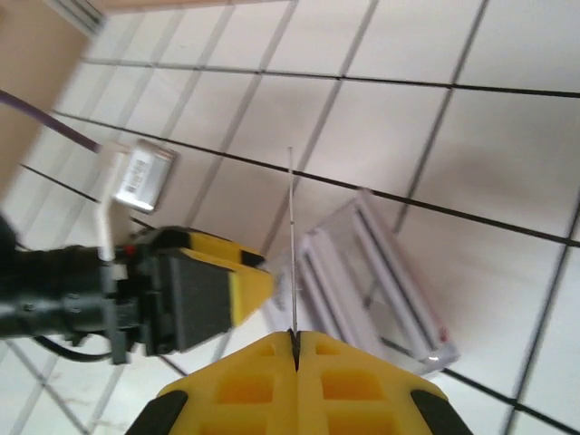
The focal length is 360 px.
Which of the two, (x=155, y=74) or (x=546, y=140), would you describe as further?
(x=155, y=74)

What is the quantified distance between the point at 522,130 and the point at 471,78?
5.9 centimetres

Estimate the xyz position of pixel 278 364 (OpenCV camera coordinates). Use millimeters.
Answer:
(-2, 29, 73)

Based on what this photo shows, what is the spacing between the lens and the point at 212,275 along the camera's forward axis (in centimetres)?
20.6

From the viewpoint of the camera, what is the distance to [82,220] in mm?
451

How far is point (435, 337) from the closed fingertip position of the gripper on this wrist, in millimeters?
104

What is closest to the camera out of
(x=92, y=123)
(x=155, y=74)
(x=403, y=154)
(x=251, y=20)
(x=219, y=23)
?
(x=403, y=154)

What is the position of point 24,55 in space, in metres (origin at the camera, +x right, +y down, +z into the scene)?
(-0.449, -0.281, 0.602)

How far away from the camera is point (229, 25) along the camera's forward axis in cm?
43.9

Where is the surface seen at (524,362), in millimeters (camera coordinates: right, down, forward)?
(135, 82, 204)

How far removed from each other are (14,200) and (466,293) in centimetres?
63.7

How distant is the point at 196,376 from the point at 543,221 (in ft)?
0.78

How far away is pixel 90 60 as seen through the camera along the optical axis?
58.8 centimetres

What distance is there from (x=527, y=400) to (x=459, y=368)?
0.120ft

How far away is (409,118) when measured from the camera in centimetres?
28.8

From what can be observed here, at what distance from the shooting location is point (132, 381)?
0.33m

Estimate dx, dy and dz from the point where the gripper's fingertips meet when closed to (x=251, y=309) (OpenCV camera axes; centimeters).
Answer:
(-2.6, 2.0, 13.0)

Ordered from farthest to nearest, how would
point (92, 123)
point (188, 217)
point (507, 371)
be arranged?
point (92, 123) → point (188, 217) → point (507, 371)

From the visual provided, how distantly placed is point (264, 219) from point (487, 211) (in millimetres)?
176

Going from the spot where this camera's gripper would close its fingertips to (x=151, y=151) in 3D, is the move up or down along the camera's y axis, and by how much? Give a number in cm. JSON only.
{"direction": "up", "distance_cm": 7.6}

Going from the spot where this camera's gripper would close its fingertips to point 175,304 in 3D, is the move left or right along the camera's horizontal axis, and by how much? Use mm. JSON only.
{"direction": "left", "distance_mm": 67}

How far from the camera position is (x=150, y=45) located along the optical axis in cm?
51.2

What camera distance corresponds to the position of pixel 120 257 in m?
0.20

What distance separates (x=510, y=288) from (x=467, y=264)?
0.093 feet

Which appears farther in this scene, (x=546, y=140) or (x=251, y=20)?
(x=251, y=20)

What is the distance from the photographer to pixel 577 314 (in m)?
0.20
